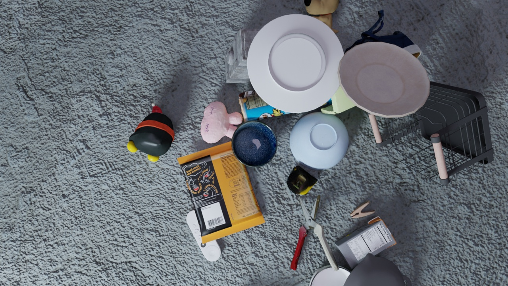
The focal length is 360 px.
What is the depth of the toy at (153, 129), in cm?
90.7
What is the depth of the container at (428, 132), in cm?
79.7
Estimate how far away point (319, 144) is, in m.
0.857
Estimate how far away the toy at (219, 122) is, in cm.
92.4
